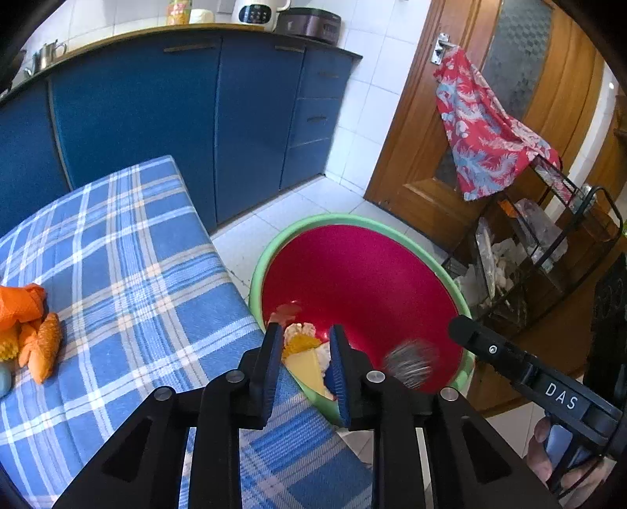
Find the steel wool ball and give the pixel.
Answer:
[410, 366]

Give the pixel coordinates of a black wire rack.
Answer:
(548, 242)

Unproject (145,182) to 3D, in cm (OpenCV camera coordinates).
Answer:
(-21.9, -11.5, 25.8)

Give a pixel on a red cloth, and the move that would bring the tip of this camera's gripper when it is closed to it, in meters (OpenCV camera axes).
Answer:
[482,129], offset (0.619, -0.526, 0.454)

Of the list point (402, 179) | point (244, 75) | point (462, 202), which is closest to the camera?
point (244, 75)

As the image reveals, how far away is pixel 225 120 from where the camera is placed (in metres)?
0.63

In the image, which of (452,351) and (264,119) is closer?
(452,351)

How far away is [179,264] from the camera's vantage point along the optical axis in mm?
191

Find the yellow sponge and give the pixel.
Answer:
(307, 368)

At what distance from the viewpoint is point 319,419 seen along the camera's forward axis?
136 millimetres

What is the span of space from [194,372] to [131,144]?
23.71 inches

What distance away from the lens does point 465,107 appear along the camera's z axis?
61.1 centimetres

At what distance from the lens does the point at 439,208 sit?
42.39 inches

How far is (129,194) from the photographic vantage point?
0.24 m

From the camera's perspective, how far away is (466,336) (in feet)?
0.42

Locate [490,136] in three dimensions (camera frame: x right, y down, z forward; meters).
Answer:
(0.631, -0.456, 0.563)

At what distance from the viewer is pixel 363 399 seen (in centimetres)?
7.2

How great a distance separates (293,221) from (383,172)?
0.55m

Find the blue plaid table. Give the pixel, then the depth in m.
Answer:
(129, 275), 0.172 m

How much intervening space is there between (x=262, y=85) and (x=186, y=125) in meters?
0.30

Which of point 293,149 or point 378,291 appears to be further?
point 293,149

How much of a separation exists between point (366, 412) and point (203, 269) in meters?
0.17
